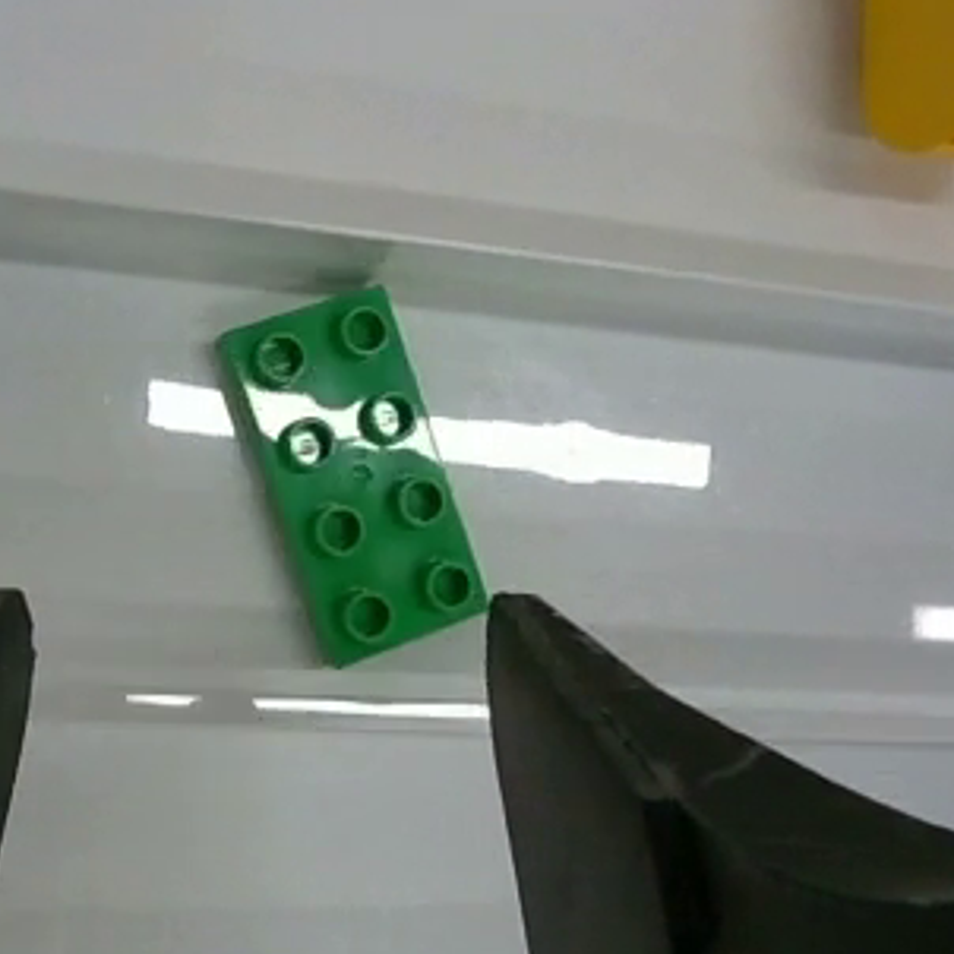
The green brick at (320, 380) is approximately 3.1 cm in width.
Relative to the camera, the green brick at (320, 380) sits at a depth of 22.1 cm.
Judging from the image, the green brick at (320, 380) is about 6.2 cm long.
